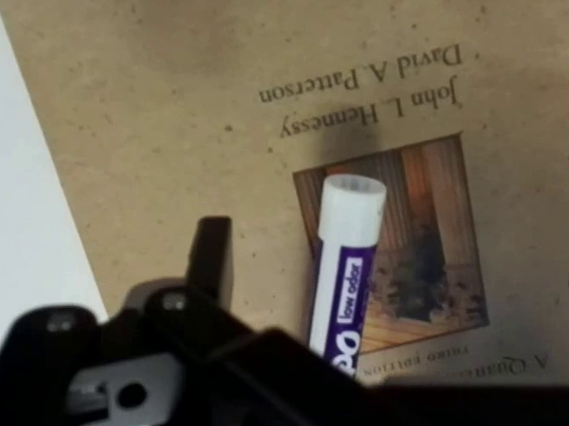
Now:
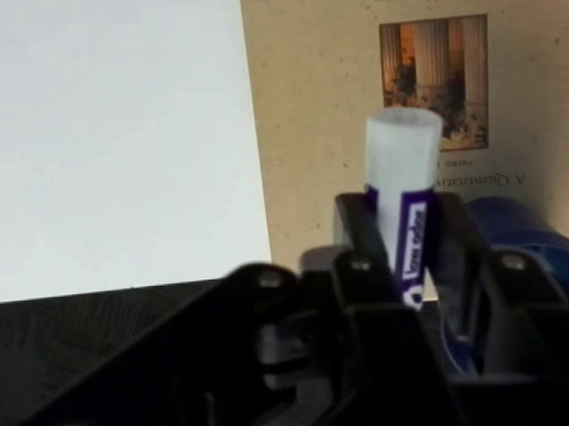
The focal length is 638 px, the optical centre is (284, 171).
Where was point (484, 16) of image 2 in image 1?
[455, 138]
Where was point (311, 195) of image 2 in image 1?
out of view
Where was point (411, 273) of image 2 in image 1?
moved
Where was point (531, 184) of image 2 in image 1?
[559, 365]
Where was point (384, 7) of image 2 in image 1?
[295, 146]
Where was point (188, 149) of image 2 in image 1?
hidden
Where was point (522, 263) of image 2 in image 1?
on the gripper
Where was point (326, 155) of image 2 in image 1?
hidden
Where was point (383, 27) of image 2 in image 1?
[299, 176]
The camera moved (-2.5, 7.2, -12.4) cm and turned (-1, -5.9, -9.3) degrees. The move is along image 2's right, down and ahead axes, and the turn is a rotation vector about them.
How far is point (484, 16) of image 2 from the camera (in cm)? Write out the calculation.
Match in image 1: (455, 138)
Lens distortion: small
Corrected for the turn = (455, 138) rotated by (1, 5.9, 9.3) degrees = (532, 160)
Disparity in y = 160 − 16 = 144 px
Pixels from centre = 160 − 171 = -11 px
Depth = (focal length × move down − pixels from centre × move ahead) / disparity = (638 × 7.2 − (-11) × (-12.4)) / 144 = (4593.6 − 136.4) / 144 = 4457.2 / 144 = 31.0 cm
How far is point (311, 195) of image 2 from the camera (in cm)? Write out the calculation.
Match in image 1: out of view, so can't triangulate
Estimated depth ≈ 34.9 cm
